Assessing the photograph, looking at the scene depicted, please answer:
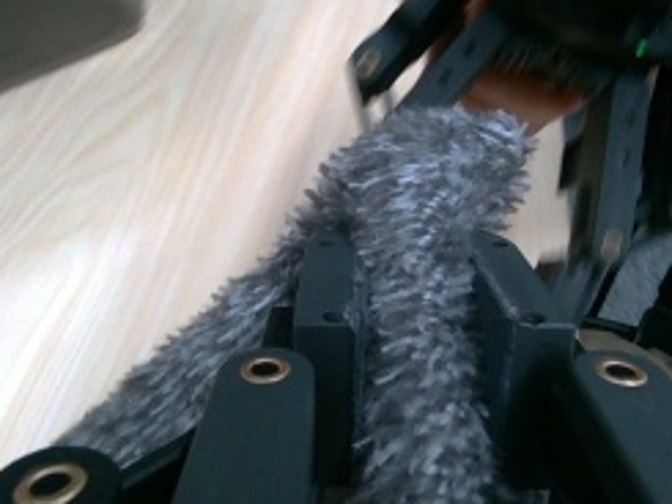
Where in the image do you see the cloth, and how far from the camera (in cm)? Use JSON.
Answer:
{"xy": [418, 264], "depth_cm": 9.0}

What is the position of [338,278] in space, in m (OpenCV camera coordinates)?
(0.000, 0.004, 0.088)

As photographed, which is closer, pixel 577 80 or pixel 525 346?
pixel 525 346

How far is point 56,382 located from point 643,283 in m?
1.147

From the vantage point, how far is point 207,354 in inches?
3.68

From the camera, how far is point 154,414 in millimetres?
90

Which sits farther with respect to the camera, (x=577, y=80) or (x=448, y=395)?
(x=577, y=80)

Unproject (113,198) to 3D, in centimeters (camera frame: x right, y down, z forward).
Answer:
(-10.6, -2.6, 28.7)

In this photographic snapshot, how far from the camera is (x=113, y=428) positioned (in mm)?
89

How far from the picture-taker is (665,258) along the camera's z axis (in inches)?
46.35

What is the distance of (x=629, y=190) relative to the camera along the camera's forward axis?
149 millimetres

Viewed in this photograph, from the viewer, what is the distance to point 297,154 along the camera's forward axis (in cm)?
32.2

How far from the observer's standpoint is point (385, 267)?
0.302 feet

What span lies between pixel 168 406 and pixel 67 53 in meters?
0.312

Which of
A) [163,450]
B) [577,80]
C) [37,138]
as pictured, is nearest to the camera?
[163,450]

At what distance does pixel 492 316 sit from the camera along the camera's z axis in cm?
8.3

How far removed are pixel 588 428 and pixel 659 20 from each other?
0.124 m

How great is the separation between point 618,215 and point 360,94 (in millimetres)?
74
